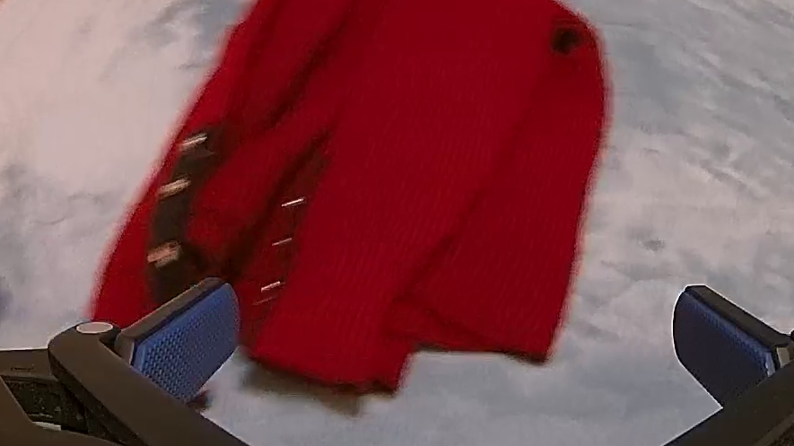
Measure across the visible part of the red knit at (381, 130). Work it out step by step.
Physical size ≈ 29.3 cm
Endpoints: (200, 92), (590, 175)
Size in pixels = √((590 − 200)² + (175 − 92)²) = 399 px
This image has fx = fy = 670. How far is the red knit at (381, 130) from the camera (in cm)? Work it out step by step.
Distance from the camera = focal length × physical size / size in pixels = 670 × 29.3 / 399 = 49.2 cm
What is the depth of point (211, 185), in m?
0.375
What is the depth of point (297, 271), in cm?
38.6
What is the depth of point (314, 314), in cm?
36.4
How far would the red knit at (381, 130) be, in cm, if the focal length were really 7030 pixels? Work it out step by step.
Distance from the camera = focal length × physical size / size in pixels = 7030 × 29.3 / 399 = 516.2 cm
